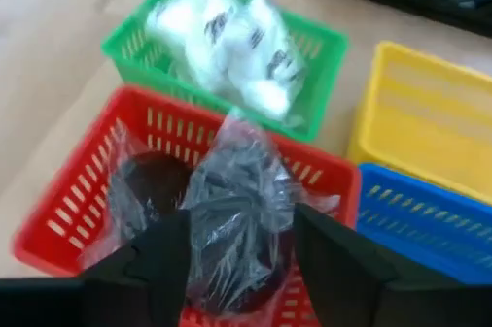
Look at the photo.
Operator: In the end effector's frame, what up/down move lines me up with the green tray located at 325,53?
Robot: 4.9 cm up
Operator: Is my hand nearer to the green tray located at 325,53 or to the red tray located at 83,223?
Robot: the red tray
